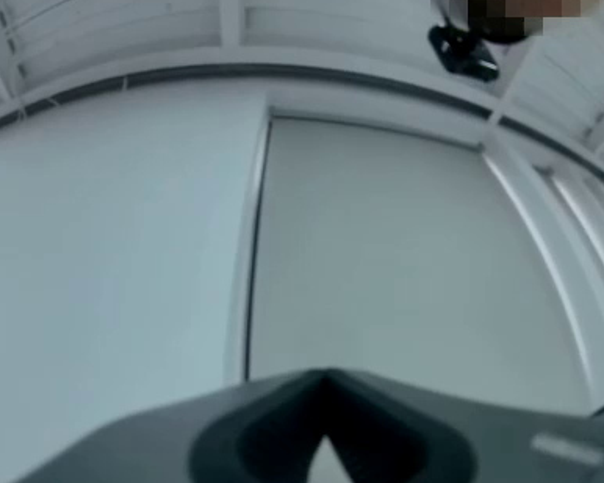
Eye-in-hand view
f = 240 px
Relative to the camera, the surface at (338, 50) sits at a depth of 108.6 cm.
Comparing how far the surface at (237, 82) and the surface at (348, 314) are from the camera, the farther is the surface at (237, 82).
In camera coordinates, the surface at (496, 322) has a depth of 63.3 cm.
